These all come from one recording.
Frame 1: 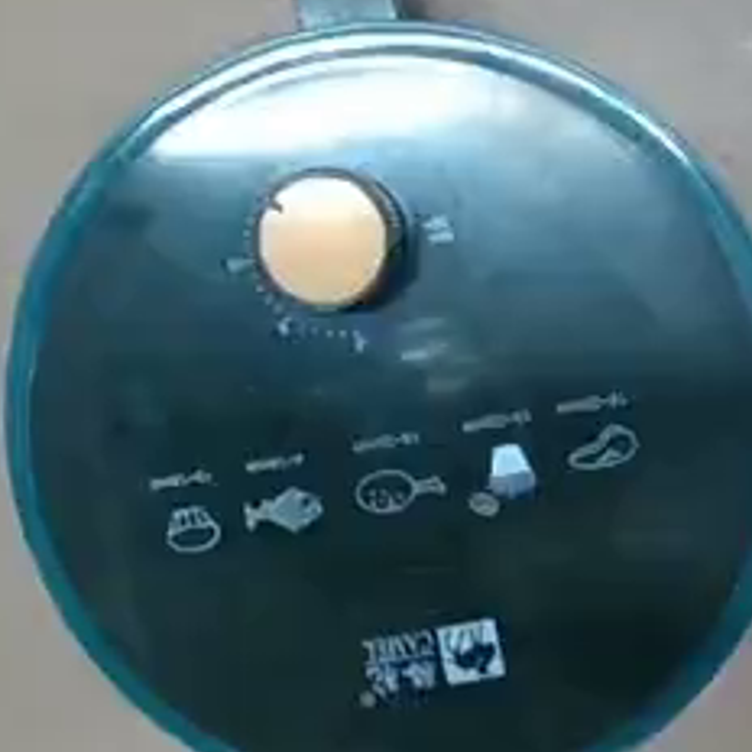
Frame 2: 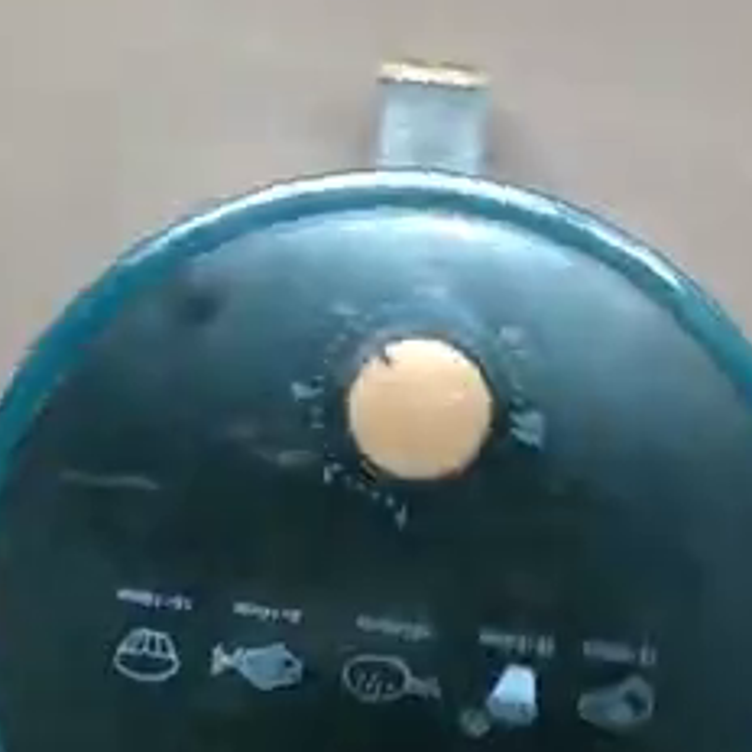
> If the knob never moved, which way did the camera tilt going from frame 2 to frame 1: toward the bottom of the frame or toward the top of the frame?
toward the bottom of the frame
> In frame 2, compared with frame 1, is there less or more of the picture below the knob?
less
